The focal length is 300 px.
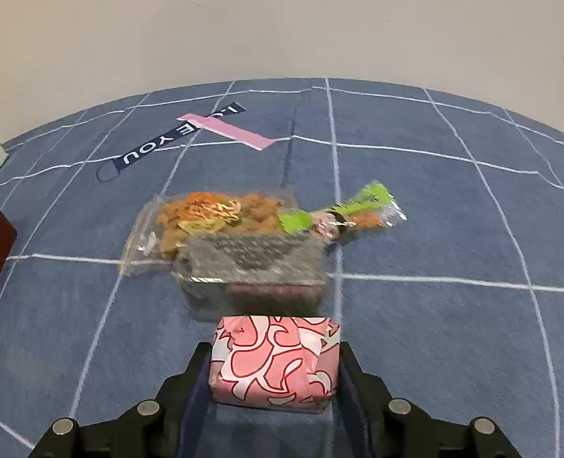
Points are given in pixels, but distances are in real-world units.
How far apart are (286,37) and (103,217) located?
0.296 meters

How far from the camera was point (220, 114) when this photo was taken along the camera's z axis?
0.290m

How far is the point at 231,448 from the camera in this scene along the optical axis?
0.095m

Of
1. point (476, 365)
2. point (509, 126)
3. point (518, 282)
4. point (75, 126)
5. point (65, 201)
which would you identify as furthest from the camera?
point (75, 126)

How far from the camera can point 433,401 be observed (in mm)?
102

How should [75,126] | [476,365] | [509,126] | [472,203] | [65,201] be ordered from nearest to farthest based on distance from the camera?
[476,365], [472,203], [65,201], [509,126], [75,126]

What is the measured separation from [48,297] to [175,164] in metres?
0.142

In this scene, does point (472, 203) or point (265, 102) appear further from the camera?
point (265, 102)

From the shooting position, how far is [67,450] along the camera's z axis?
0.045m

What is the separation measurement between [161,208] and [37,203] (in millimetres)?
185

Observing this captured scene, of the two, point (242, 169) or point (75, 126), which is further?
point (75, 126)

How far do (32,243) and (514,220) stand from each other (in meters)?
0.380

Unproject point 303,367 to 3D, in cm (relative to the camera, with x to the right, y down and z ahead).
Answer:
(0.8, 4.8, 9.7)

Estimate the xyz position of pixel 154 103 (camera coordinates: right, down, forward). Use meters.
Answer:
(-0.162, -0.170, 0.345)

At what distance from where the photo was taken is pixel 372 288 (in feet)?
0.472

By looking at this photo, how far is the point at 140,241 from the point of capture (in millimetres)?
159

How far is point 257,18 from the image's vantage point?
30.7 centimetres

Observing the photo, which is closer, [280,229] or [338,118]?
[280,229]

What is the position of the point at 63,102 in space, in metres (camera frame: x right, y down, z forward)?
(-0.376, -0.241, 0.391)

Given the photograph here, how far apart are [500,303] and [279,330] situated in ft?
0.413

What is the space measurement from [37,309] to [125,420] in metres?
0.146

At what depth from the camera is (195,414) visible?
0.076 m

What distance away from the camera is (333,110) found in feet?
0.919
